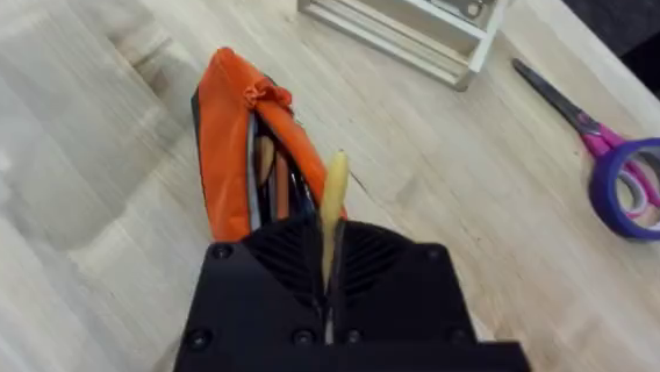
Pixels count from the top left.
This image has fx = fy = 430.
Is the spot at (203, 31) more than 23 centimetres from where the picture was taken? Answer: yes
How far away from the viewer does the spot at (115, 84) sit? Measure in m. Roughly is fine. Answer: Maybe 0.38 metres.
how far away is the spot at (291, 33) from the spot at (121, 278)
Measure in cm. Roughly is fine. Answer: About 27 centimetres.
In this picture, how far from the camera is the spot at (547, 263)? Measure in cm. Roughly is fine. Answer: It's about 40 centimetres away.
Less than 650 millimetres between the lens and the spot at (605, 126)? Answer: yes
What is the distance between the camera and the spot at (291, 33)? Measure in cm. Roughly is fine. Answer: Its depth is about 42 centimetres.
